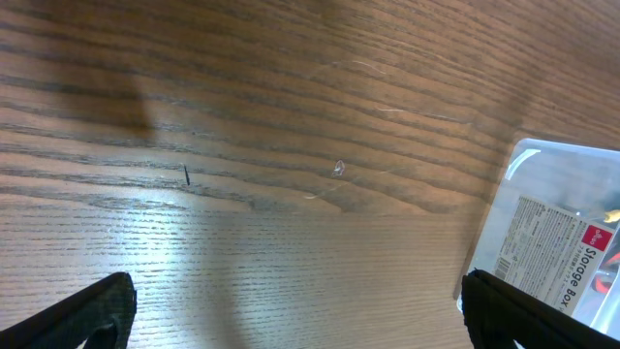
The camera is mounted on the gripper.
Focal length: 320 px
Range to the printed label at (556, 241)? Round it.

0.21 metres

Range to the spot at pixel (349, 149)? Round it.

0.20 metres

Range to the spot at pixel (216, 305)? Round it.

0.19 metres

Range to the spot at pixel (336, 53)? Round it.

0.18 metres

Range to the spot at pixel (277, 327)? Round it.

0.22 metres

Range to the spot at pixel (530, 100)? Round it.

0.25 metres

